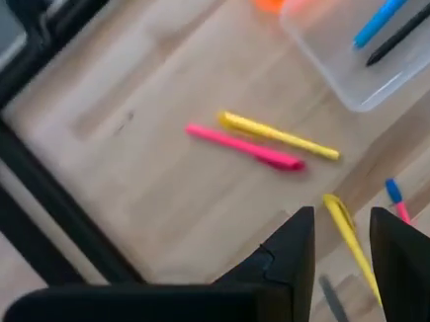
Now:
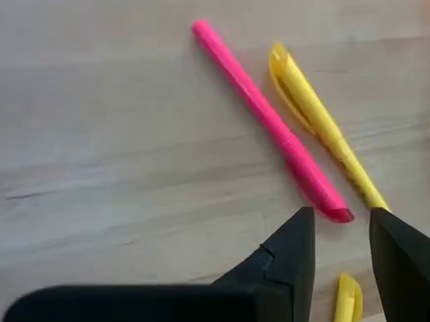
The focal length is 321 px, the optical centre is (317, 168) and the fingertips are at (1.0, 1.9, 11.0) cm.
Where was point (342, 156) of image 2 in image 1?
[280, 138]
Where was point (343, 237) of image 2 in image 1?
[311, 177]
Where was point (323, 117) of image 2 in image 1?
[260, 129]
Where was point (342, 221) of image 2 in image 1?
[301, 168]
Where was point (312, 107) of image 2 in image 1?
[251, 127]
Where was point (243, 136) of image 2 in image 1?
[233, 160]
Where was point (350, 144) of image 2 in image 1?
[282, 131]
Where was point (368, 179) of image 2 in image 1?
[303, 141]
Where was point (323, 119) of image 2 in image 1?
[260, 129]
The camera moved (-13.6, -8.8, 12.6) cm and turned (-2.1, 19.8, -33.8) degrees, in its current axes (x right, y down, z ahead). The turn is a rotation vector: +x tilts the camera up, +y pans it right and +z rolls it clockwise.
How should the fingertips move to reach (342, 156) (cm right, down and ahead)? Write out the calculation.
Match in image 1: (280, 138)
Lens distortion: small
Corrected for the turn = (280, 138) rotated by (2.1, -19.8, 33.8) degrees = (195, 72)
Parallax in x = 195 - 342 = -147 px
Pixels from centre = 195 - 317 = -122 px
Depth = (focal length * move right - pixels from centre * move ahead) / parallax = (321 * (-13.6) - (-122) * 12.6) / (-147) = (-4365.6 - (-1537.2)) / (-147) = -2828.4 / (-147) = 19.2 cm
Right of the camera = (x - centre x) * depth / focal length = (342 - 317) * 19.2 / 321 = 1.5 cm
Down from the camera = (y - centre y) * depth / focal length = (156 - 168) * 19.2 / 321 = -0.7 cm
Offset = (right, down, depth) - fingertips = (1.5, -0.7, 19.2) - (1.0, 1.9, 11.0) = (0.5, -2.6, 8.2) cm
Would closing now pinch that exact spot? no
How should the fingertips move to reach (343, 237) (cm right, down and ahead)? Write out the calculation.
Match in image 1: (311, 177)
Lens distortion: small
Corrected for the turn = (311, 177) rotated by (2.1, -19.8, 33.8) degrees = (201, 127)
Parallax in x = 201 - 343 = -142 px
Pixels from centre = 201 - 317 = -116 px
Depth = (focal length * move right - pixels from centre * move ahead) / parallax = (321 * (-13.6) - (-116) * 12.6) / (-142) = (-4365.6 - (-1461.6)) / (-142) = -2904 / (-142) = 20.5 cm
Right of the camera = (x - centre x) * depth / focal length = (343 - 317) * 20.5 / 321 = 1.7 cm
Down from the camera = (y - centre y) * depth / focal length = (237 - 168) * 20.5 / 321 = 4.4 cm
Offset = (right, down, depth) - fingertips = (1.7, 4.4, 20.5) - (1.0, 1.9, 11.0) = (0.7, 2.5, 9.5) cm
Would closing now pinch that exact spot? no
